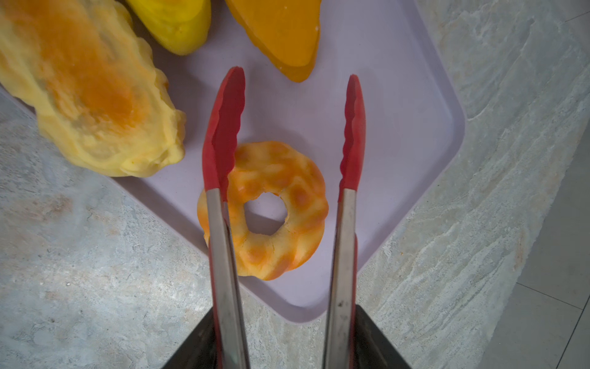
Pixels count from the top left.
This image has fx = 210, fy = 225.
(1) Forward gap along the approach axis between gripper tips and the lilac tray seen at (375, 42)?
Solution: 161 millimetres
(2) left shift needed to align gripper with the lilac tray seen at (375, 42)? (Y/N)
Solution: N
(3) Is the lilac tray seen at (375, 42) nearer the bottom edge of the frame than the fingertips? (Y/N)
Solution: N
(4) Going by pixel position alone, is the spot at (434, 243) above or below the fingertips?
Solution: above
